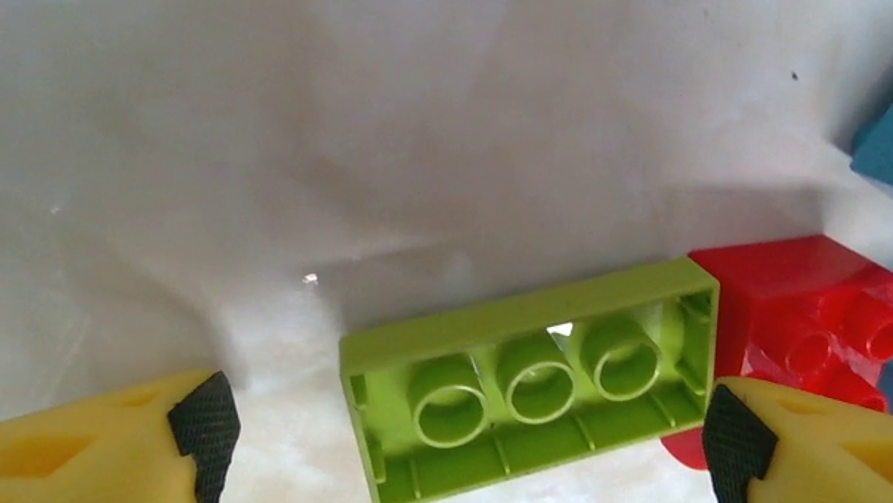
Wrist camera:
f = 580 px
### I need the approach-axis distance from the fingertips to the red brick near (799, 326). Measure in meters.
0.006 m from the fingertips.

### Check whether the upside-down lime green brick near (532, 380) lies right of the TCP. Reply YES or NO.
YES

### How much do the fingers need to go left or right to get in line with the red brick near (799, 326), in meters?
That's 0.054 m right.

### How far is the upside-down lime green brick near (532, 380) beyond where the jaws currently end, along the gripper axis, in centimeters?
0.9 cm or so.

